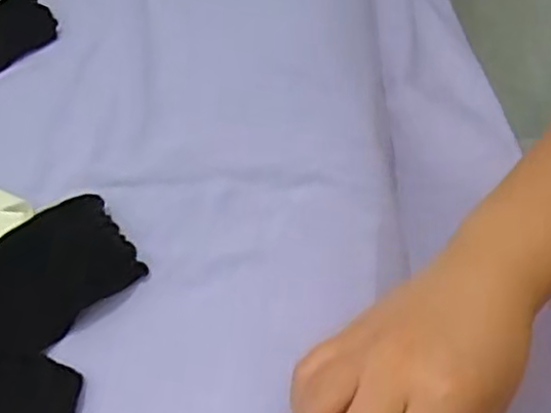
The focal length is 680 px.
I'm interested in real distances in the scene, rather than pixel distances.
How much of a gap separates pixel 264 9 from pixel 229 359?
0.238 meters

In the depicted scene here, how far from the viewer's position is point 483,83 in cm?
53.5

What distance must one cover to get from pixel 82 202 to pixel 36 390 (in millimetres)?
101

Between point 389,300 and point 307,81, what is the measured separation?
0.177 m

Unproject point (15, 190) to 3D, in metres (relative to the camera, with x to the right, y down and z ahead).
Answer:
(-0.155, -0.011, 0.421)

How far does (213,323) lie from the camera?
1.220 ft

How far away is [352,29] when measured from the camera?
0.512 meters

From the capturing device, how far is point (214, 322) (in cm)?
37.3

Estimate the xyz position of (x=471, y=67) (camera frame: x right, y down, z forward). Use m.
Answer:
(0.163, -0.116, 0.544)

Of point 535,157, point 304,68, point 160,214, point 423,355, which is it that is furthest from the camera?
point 304,68

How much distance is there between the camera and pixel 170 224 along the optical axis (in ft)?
1.311

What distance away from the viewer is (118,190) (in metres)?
0.413

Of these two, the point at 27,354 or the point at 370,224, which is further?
the point at 370,224

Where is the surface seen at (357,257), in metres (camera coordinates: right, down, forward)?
(0.048, 0.029, 0.396)

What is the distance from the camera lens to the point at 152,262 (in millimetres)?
387

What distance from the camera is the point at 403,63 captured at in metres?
0.522

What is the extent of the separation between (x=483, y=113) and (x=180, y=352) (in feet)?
0.985

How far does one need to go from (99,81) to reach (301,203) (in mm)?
166

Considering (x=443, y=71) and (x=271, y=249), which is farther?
(x=443, y=71)

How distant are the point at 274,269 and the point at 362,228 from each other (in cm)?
6.0

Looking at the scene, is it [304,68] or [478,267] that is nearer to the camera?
[478,267]

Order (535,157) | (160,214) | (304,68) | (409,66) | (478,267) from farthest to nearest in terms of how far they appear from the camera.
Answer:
1. (409,66)
2. (304,68)
3. (160,214)
4. (535,157)
5. (478,267)

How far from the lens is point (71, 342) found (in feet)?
1.202
